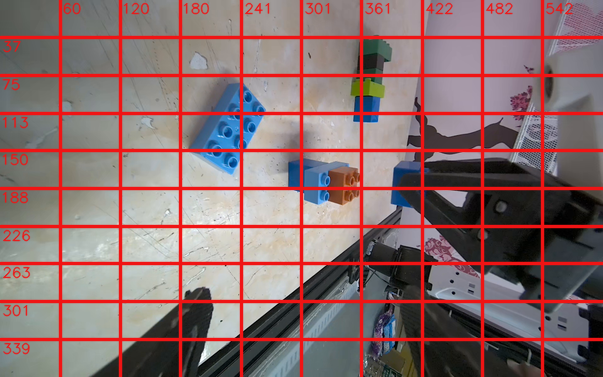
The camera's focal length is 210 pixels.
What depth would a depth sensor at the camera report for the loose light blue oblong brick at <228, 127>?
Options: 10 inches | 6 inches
6 inches

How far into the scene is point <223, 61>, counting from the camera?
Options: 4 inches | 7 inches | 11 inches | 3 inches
7 inches

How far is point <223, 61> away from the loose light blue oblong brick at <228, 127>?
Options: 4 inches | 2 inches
2 inches

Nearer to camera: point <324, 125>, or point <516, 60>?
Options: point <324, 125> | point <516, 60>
point <324, 125>

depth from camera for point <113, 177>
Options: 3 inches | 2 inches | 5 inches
5 inches

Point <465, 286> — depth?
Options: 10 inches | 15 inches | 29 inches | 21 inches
15 inches

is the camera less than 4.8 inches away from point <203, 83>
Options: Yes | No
No

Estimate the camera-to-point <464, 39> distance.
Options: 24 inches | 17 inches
24 inches

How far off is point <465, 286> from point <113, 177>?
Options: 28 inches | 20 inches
20 inches

